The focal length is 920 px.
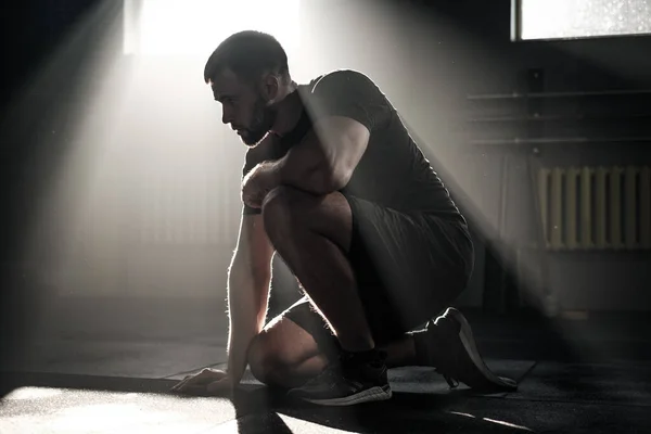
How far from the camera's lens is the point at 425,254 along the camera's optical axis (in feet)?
6.07

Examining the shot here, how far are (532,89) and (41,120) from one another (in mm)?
2632

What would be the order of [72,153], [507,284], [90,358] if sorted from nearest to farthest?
[90,358] → [507,284] → [72,153]

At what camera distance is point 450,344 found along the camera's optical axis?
75.0 inches

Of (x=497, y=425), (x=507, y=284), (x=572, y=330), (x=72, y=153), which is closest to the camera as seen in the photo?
(x=497, y=425)

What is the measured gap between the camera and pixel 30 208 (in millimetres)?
5012

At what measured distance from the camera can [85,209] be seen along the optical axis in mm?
5012

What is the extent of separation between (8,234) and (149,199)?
2.73 feet

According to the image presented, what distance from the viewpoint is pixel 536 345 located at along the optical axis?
2.92m

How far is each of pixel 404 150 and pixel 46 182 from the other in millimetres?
3598

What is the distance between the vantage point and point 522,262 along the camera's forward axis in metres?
4.09

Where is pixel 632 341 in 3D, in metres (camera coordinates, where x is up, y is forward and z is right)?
(-0.41, 3.01, 1.00)

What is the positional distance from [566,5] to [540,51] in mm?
264

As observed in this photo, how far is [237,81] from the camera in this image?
5.74ft

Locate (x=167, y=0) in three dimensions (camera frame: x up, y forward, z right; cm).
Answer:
(119, 506, -87)

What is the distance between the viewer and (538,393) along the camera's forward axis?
1.92m

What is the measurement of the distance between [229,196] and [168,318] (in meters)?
1.20

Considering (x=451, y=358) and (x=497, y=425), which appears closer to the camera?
(x=497, y=425)

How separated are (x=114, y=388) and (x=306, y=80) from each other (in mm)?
2933

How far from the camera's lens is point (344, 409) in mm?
1684

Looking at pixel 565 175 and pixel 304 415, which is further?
pixel 565 175

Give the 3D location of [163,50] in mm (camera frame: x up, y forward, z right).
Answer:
(916, 5062, -893)
